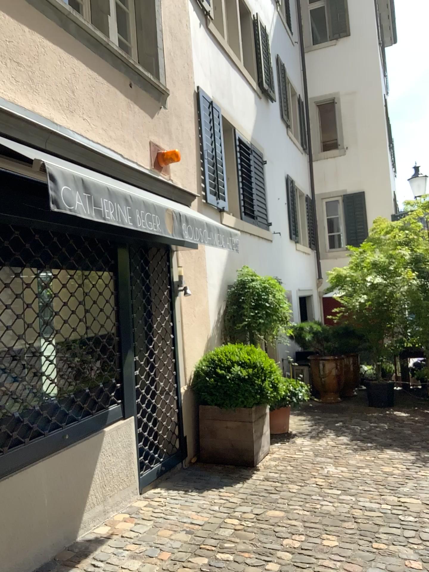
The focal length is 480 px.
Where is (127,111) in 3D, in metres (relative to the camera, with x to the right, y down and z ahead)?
(-0.75, -1.46, 4.03)

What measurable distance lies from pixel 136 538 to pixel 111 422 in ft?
2.72

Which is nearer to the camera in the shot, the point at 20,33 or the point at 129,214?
the point at 129,214

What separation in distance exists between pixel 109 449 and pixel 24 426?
93 cm

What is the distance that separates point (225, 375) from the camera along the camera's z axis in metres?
4.60

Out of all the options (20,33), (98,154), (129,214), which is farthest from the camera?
(98,154)

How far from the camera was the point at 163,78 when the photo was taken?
15.5ft

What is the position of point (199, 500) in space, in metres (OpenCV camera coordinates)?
(-0.13, 1.68, 3.71)

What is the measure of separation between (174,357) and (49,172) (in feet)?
9.60

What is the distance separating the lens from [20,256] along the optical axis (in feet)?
9.28

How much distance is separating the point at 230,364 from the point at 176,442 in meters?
0.93

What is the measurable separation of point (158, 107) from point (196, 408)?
2.97m

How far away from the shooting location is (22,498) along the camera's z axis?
105 inches

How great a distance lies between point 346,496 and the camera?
145 inches

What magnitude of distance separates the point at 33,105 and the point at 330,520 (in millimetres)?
3340

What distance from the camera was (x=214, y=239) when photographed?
12.7 feet

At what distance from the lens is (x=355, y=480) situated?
404 centimetres

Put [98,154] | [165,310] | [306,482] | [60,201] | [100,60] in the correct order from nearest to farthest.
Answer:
[60,201] < [98,154] < [100,60] < [306,482] < [165,310]

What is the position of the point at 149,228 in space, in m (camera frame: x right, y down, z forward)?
(-0.40, -0.34, 2.89)

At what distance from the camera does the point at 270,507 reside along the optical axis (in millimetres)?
3551

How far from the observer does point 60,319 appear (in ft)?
10.6

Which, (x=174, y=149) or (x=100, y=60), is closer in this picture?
(x=100, y=60)

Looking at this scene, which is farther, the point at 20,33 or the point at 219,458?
the point at 219,458
